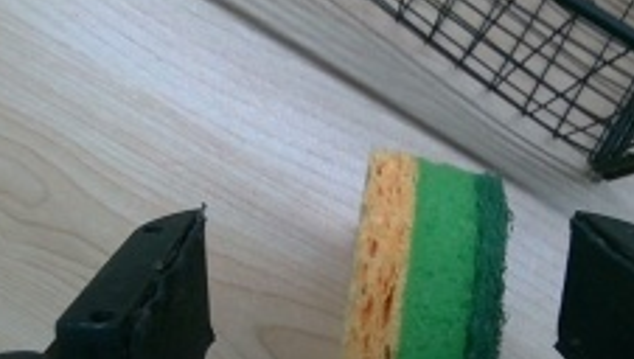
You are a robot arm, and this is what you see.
Not the pixel distance, the real one: how far is point (590,136) from point (225,12)? About 0.128 m
Not the pixel distance, the real one: how far is point (360,141) from point (169,122)? About 0.063 m
Not the pixel distance, the real one: how far is point (37,49) from point (450,102)? About 0.139 m
